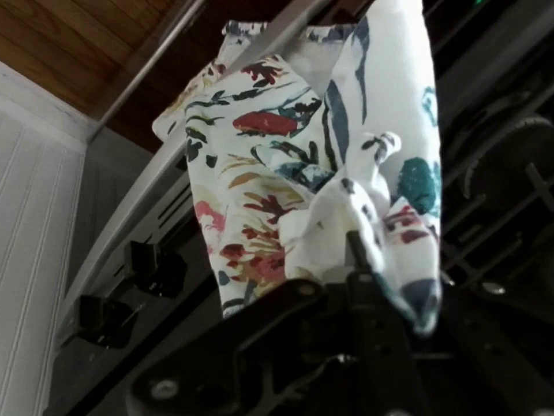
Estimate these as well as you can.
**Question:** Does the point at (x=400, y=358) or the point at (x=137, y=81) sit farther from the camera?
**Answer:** The point at (x=137, y=81).

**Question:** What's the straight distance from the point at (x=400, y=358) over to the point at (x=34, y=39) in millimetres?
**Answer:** ~1227 mm.

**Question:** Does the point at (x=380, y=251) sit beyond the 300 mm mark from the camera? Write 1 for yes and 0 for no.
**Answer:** 0

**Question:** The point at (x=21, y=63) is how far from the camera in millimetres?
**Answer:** ~1078 mm.

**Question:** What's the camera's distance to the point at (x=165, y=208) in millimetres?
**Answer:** ~529 mm.

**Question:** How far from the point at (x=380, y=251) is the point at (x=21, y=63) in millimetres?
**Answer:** ~1211 mm.

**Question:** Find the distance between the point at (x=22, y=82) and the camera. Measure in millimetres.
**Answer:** ~1082 mm.

